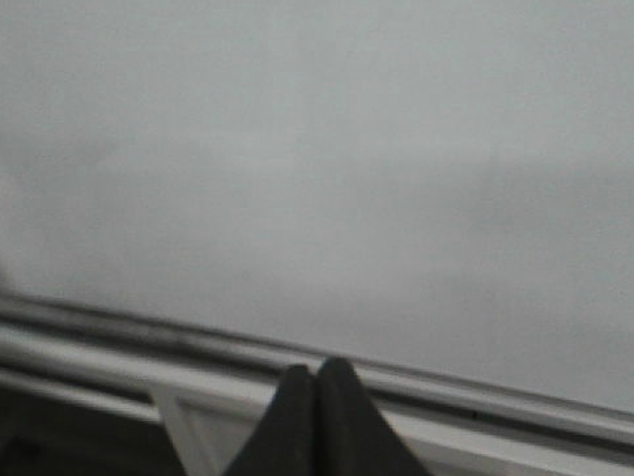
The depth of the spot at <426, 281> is 282 millimetres.
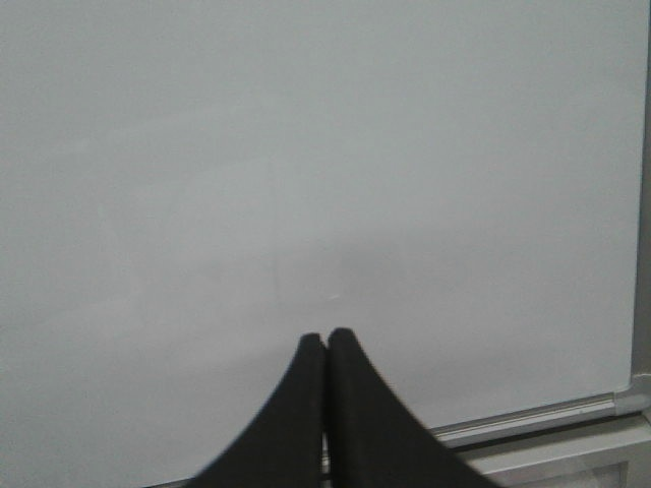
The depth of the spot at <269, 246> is 253 millimetres.
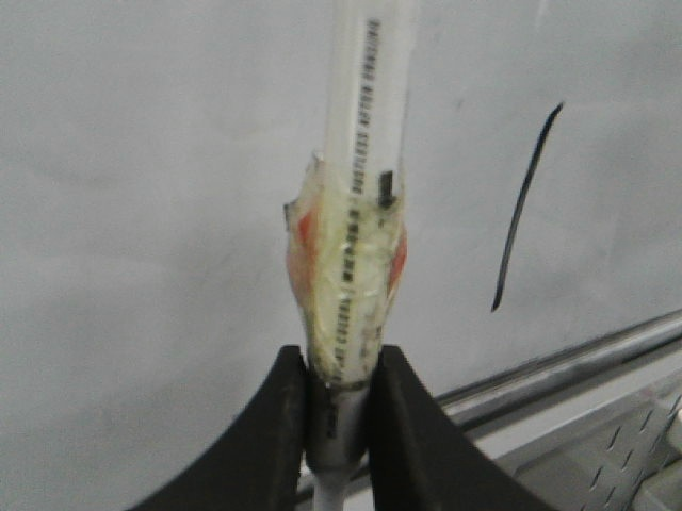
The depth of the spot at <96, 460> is 149 millimetres.
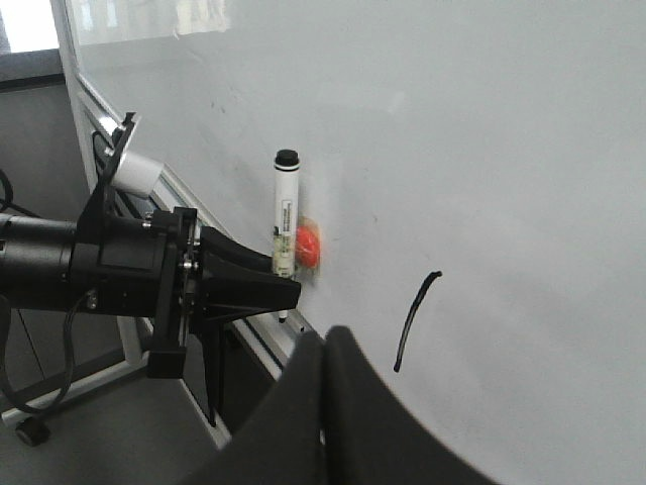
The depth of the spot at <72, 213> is 931 millimetres.
